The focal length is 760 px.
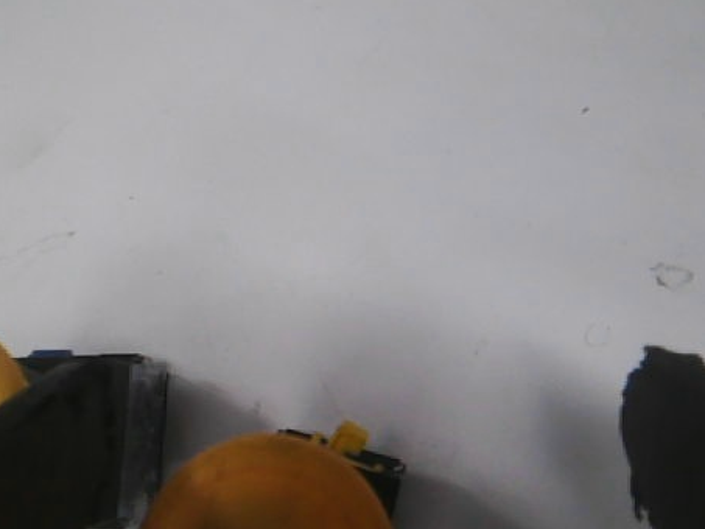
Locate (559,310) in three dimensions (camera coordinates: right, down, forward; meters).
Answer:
(0.051, 0.011, 0.186)

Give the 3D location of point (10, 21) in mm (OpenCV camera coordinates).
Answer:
(-99, -71, 222)

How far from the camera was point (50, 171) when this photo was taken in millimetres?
209

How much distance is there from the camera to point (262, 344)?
0.191 meters

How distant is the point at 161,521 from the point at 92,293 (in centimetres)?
10.0

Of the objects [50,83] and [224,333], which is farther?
[50,83]

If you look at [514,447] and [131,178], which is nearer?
[514,447]

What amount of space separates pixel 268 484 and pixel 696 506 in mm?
56

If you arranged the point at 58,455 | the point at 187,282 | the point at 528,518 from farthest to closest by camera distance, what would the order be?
the point at 187,282 → the point at 528,518 → the point at 58,455

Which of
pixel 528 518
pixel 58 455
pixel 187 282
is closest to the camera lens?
pixel 58 455

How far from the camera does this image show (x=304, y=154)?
0.665 feet

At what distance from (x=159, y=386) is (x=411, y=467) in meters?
0.062

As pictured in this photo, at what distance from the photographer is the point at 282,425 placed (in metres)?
0.186

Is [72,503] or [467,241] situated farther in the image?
[467,241]

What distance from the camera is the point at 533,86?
20.1cm

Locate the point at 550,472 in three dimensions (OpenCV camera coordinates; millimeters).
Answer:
(46, 48, 178)

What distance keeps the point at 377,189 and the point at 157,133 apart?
63 mm

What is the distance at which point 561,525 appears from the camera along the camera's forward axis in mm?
175

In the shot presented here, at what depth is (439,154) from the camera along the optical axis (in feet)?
0.652

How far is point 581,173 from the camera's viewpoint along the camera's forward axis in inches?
7.63

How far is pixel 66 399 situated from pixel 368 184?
118mm

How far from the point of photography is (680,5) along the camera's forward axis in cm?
20.2

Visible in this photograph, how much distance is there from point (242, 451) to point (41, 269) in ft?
0.371
